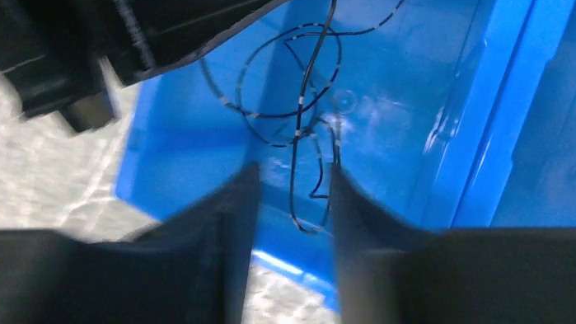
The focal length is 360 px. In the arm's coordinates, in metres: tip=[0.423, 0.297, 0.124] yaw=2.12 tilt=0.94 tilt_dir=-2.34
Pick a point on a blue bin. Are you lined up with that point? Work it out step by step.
Blue bin: pixel (414, 88)
Spot straight below the gripper: (349, 155)
Gap right in the picture ≈ 0.045 m
Gap up in the picture ≈ 0.044 m
Picture right, in the arm's axes = (cos(yaw), sin(yaw)) = (cos(2.12), sin(2.12)) = (-0.522, 0.853)
Picture up, in the arm's axes = (-sin(yaw), cos(yaw)) = (-0.853, -0.522)
Move = gap right × picture right + gap up × picture up = 0.045 × (-0.522, 0.853) + 0.044 × (-0.853, -0.522) = (-0.061, 0.015) m
Target = tip + move = (0.423, 0.297) + (-0.061, 0.015) = (0.362, 0.312) m
Distance to move = √((-0.061)² + 0.015²) = 0.063 m
Lined up (within 0.02 m)? 0.063 ≥ 0.02, so no
